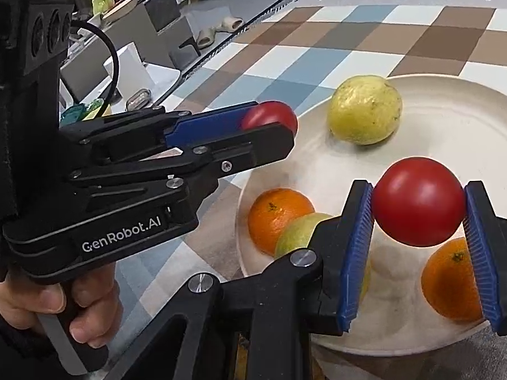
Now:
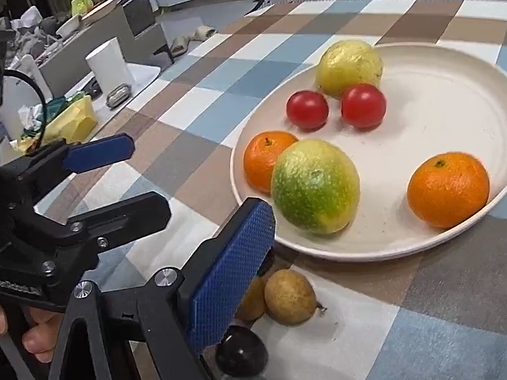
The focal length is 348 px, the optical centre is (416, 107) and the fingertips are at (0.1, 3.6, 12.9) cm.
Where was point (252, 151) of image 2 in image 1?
[256, 216]
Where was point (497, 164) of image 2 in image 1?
out of view
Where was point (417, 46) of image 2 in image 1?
[442, 78]
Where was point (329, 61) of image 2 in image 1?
[339, 103]
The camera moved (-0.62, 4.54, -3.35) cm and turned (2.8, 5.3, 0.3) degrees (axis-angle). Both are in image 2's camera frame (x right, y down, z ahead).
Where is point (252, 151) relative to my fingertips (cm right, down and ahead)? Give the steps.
Match in image 1: (256, 216)
Lens distortion: too large to triangulate
Estimated depth ~ 20.7 cm
Right of the camera ~ -10.7 cm
Down from the camera ~ 2.9 cm
Offset = (right, down, depth) - fingertips = (-10.7, 2.9, 20.7) - (0.1, 3.6, 12.9) = (-10.8, -0.7, 7.8) cm
Would closing now pinch that exact spot? no
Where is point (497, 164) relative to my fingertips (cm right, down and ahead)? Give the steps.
Match in image 1: out of view, so can't triangulate
Estimated depth ~ 21.8 cm
Right of the camera ~ 5.2 cm
Down from the camera ~ 3.7 cm
Offset = (right, down, depth) - fingertips = (5.2, 3.7, 21.8) - (0.1, 3.6, 12.9) = (5.1, 0.1, 8.9) cm
Would closing now pinch that exact spot? no
